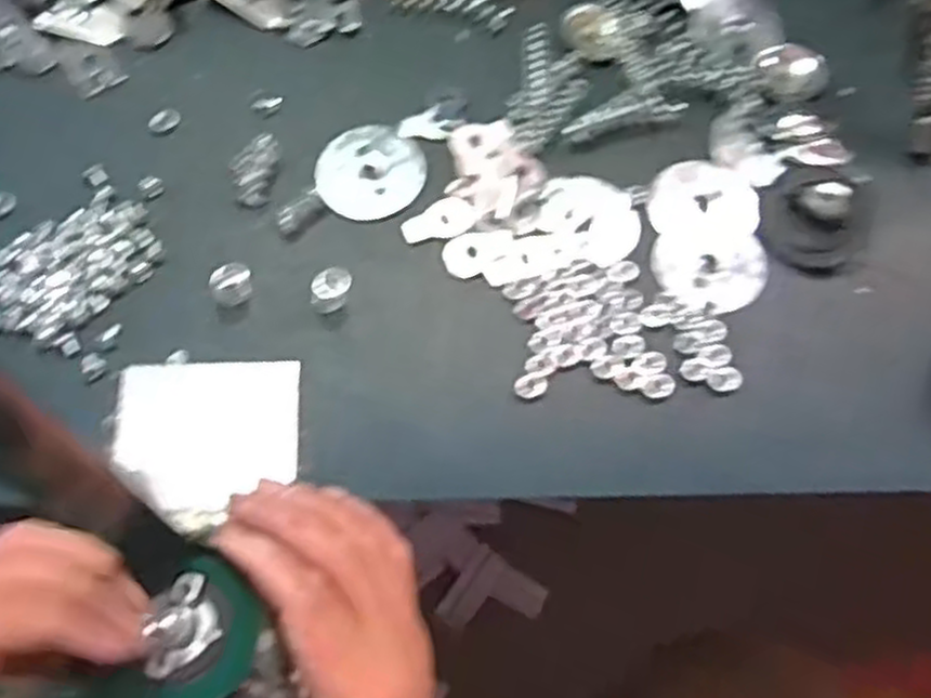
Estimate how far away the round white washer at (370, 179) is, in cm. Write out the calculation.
Opposite edges: (313, 174), (427, 174)
True size ~ 5.3 cm
Apparent size = 427 - 313 = 114 px
Focal length ~ 850 px
Distance = focal length * true size / apparent size = 850 * 5.3 / 114 = 39.5 cm
